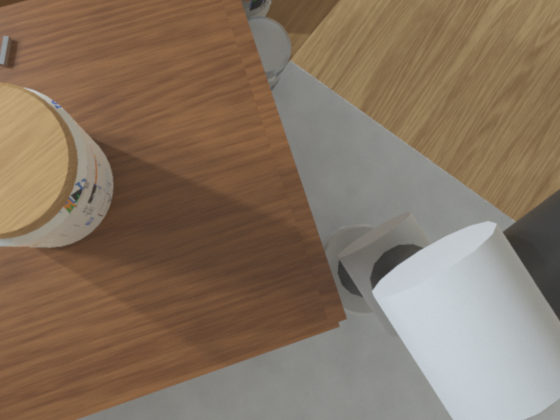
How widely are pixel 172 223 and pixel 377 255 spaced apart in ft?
0.74

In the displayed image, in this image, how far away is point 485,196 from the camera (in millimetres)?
1638

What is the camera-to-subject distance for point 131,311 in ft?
1.36

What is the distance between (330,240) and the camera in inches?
29.06

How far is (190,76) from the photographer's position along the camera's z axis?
1.411 ft

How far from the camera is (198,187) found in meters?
0.43

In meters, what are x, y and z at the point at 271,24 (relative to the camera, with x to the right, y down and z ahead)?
(-0.009, -0.197, 0.654)

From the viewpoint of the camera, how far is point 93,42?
16.65 inches

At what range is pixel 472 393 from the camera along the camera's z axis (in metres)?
0.35

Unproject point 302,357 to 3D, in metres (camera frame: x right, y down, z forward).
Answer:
(0.027, 0.181, 0.758)

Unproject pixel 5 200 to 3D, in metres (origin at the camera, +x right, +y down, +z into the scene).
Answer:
(-0.131, -0.005, 0.288)

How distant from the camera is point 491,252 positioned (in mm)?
343

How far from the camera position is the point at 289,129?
0.77m
